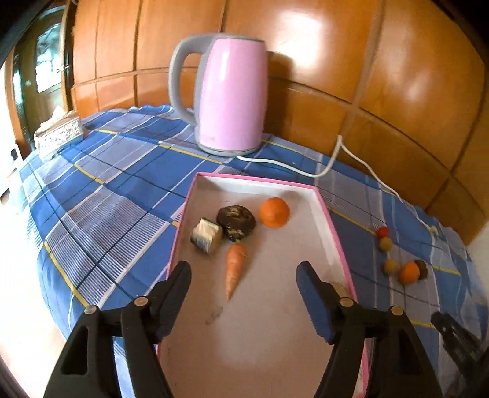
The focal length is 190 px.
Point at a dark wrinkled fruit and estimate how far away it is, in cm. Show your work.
Location: (236, 222)
Edges: (227, 206), (245, 237)
Apparent span = sqrt((245 - 227)^2 + (237 - 206)^2) = 36 px
True span: about 4.2 cm
Depth = focal length * true span / apparent span = 190 * 4.2 / 36 = 22.2 cm
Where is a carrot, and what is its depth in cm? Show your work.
Location: (234, 269)
Edges: (234, 290), (237, 243)
Apparent span = sqrt((237 - 234)^2 + (290 - 243)^2) = 47 px
True span: about 4.9 cm
Depth = focal length * true span / apparent span = 190 * 4.9 / 47 = 19.8 cm
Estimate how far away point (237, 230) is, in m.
0.211
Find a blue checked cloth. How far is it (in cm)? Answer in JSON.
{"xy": [101, 202], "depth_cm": 23.7}
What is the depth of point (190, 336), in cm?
14.0
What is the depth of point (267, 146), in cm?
41.1
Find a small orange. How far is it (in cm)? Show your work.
Location: (274, 212)
Edges: (258, 212), (290, 212)
Apparent span = 290 - 258 = 32 px
True span: about 3.9 cm
Depth = focal length * true span / apparent span = 190 * 3.9 / 32 = 23.2 cm
